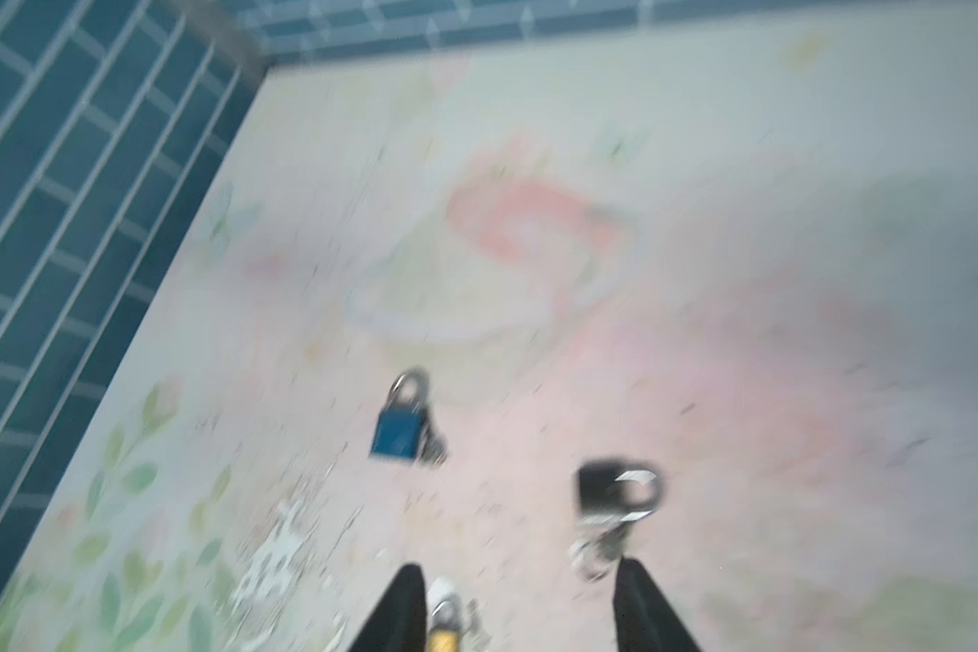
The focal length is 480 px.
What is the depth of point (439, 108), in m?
0.50
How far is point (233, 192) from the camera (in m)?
0.59
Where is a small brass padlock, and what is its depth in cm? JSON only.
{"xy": [443, 648], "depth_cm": 30.2}
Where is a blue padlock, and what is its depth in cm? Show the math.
Pixel: (398, 434)
Opposite edges: (406, 463), (422, 369)
Apparent size = sqrt((422 - 406)^2 + (463 - 369)^2) = 95 px
True size ≈ 7.0 cm
Depth = focal length * true size / apparent size = 480 * 7.0 / 95 = 35.4 cm
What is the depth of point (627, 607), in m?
0.08
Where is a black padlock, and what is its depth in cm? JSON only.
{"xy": [612, 490], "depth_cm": 29.2}
